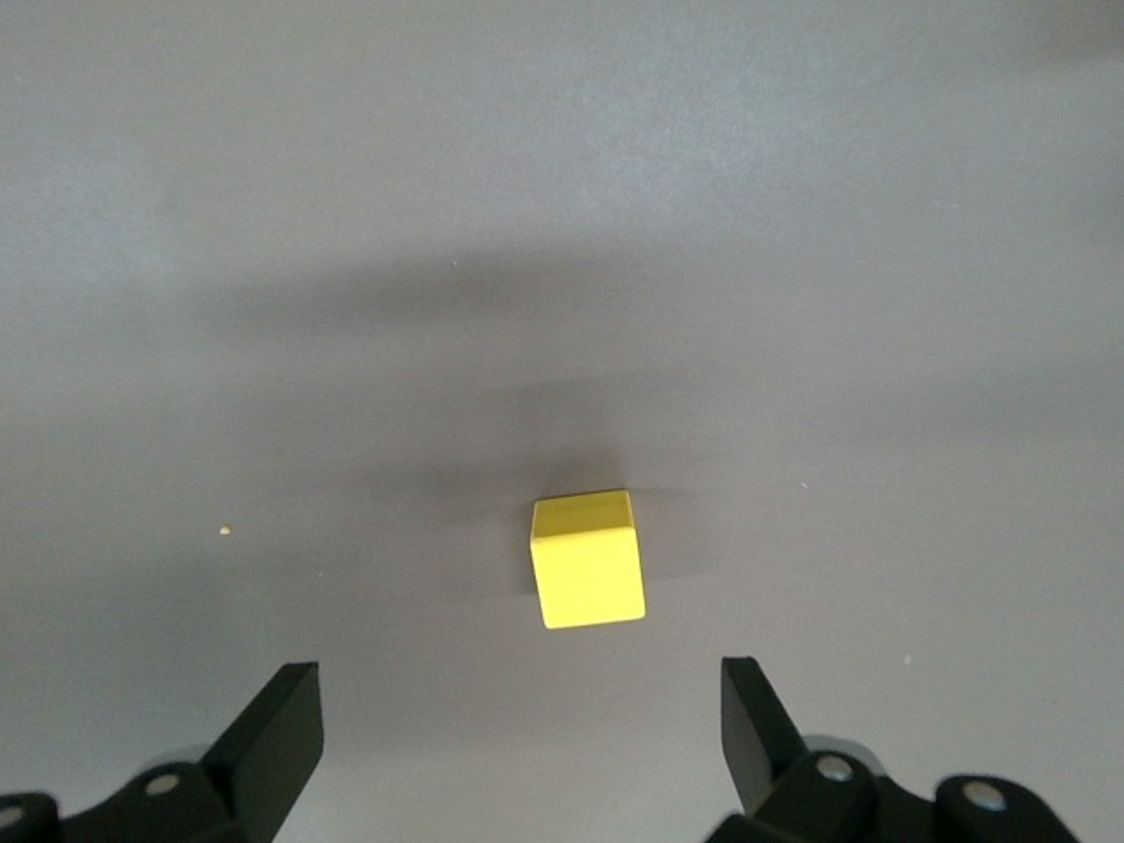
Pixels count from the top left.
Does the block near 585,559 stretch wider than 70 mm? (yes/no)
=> No
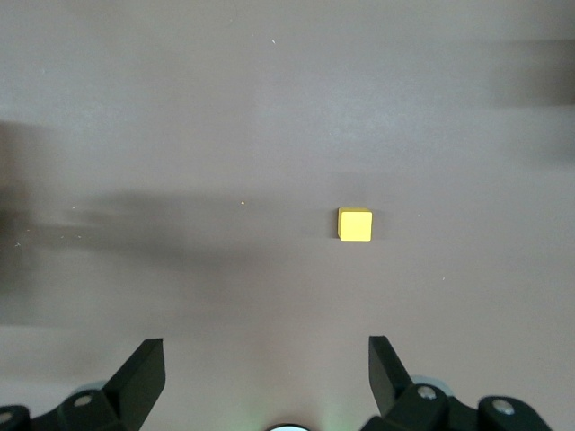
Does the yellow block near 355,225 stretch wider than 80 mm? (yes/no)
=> No
